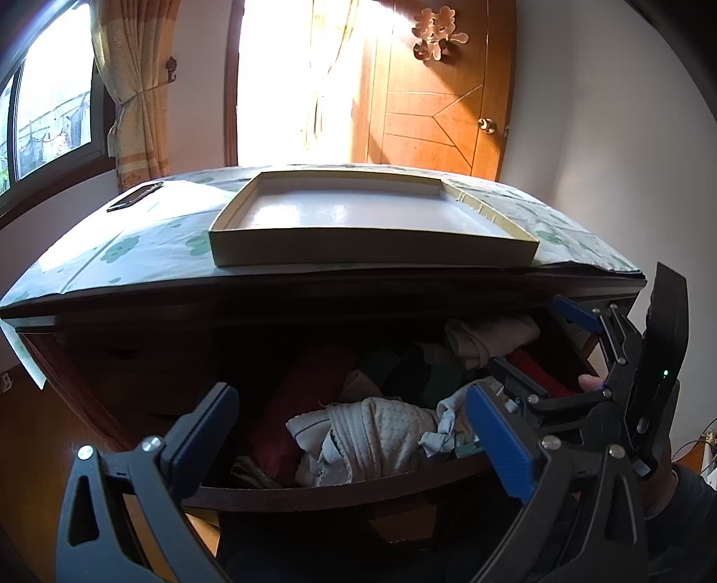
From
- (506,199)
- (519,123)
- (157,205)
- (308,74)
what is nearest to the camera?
(157,205)

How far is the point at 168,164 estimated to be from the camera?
0.760 meters

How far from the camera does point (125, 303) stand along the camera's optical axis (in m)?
0.152

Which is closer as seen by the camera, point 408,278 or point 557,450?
point 557,450

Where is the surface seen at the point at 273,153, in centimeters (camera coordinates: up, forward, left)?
(145.1, 224.0, 74.0)

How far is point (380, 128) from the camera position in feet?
3.613

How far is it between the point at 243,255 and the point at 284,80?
273.0 centimetres

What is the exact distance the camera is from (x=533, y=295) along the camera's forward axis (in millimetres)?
216

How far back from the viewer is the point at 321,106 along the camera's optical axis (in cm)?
217.5

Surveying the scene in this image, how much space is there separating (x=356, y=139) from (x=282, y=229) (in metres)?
1.420

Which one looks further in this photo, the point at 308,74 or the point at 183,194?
the point at 308,74

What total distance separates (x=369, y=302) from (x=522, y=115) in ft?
3.242

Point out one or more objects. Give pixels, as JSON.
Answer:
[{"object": "open drawer", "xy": [341, 489]}]

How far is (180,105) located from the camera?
2.145 feet

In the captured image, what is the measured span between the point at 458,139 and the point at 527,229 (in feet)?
2.518

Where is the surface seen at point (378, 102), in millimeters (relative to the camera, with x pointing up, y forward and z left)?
(969, 1033, -129)

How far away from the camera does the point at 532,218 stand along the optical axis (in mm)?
360

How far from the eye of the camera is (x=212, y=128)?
2.593 feet
